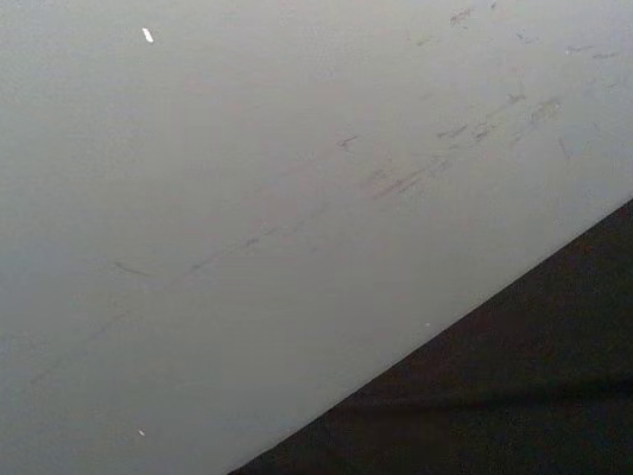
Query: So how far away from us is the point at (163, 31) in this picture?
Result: approx. 343 mm
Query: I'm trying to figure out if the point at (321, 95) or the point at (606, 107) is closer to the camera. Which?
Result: the point at (321, 95)
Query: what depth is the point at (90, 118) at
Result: approx. 337 mm
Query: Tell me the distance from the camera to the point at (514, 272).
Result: approx. 519 mm
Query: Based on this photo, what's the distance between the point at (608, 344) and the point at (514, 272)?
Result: approx. 144 mm
